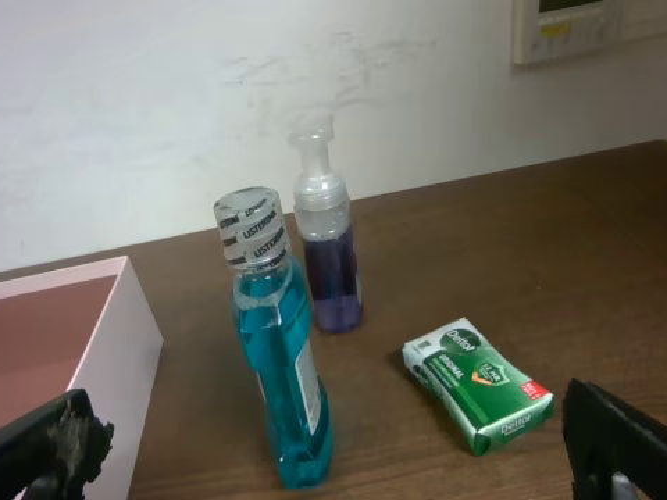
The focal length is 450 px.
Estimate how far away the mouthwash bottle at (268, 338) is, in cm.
22.5
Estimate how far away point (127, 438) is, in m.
0.297
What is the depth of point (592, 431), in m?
0.081
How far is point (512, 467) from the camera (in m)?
0.259
